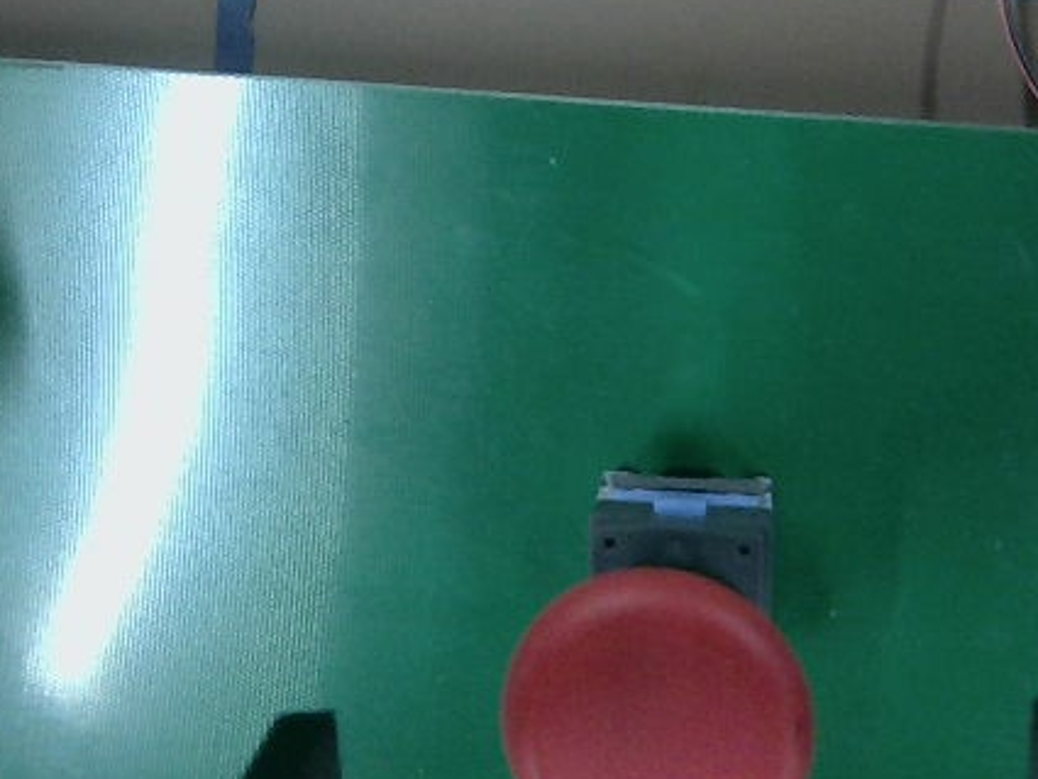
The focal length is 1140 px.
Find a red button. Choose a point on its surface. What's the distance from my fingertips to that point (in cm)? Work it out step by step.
Where the fingertips would meet: pixel (677, 728), depth: about 16.0 cm
Red button: pixel (655, 704), depth: about 16.4 cm
Ahead = object depth - fingertip depth = 16.4 - 16.0 = 0.4 cm
Right of the fingertips: about -0.3 cm
Down from the fingertips: about -0.2 cm
Distance = sqrt(ahead^2 + right^2 + down^2) = sqrt(0.4^2 + (-0.3)^2 + (-0.2)^2) = 0.5 cm
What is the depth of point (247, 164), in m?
0.211
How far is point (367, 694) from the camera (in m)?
0.216
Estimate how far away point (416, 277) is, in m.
0.209
